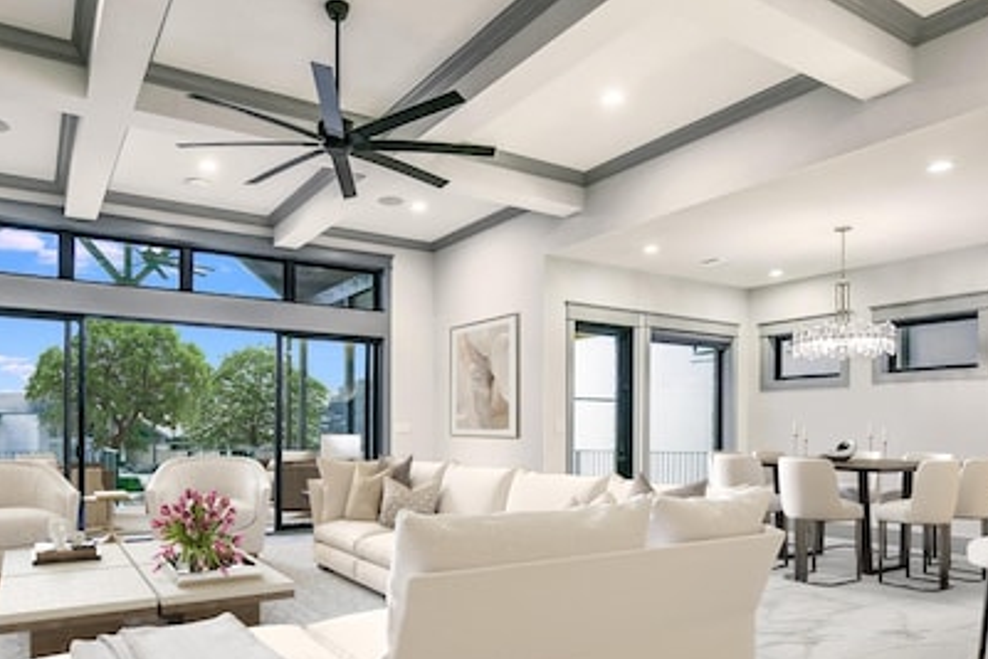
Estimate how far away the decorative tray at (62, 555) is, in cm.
384.2
